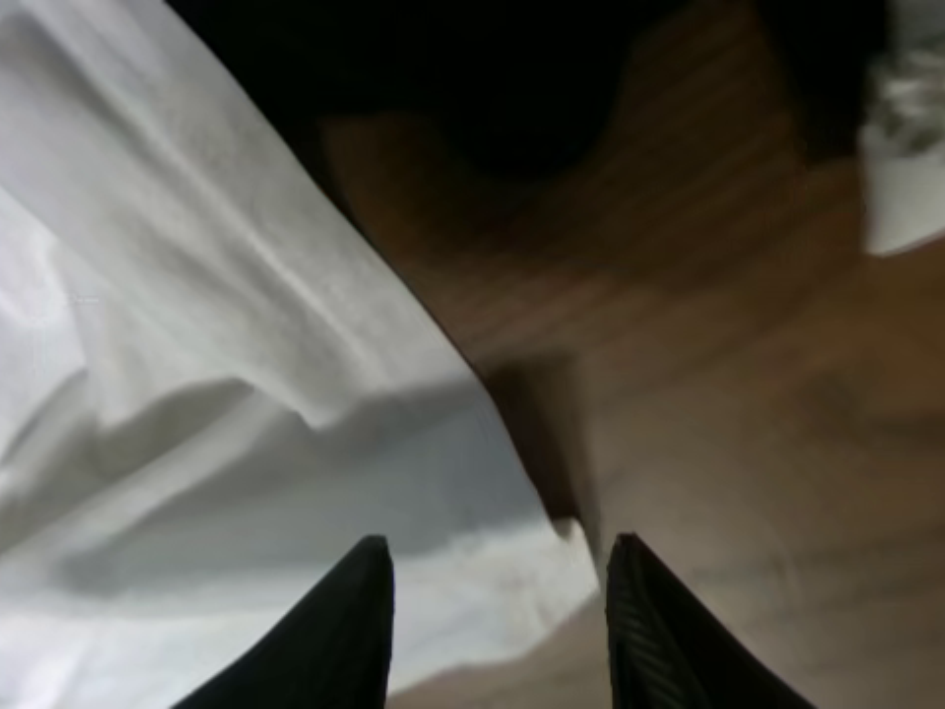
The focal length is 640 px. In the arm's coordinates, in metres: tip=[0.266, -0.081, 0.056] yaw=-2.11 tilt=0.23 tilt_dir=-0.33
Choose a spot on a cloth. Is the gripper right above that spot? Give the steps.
Cloth: pixel (184, 404)
Spot straight below the gripper: (513, 447)
Offset right in the picture: about -0.084 m
Offset up in the picture: about 0.007 m
Picture right, in the arm's axes = (cos(yaw), sin(yaw)) = (cos(-2.11), sin(-2.11)) = (-0.513, -0.858)
Picture up, in the arm's axes = (-sin(yaw), cos(yaw)) = (0.858, -0.513)
Move = offset right * picture right + offset up * picture up = -0.084 * (-0.513, -0.858) + 0.007 * (0.858, -0.513) = (0.049, 0.068) m
New position = tip + move = (0.266, -0.081) + (0.049, 0.068) = (0.315, -0.013) m
Length of the move = sqrt(0.049^2 + 0.068^2) = 0.084 m
Lined up (within 0.02 m)? 0.084 >= 0.02, so no
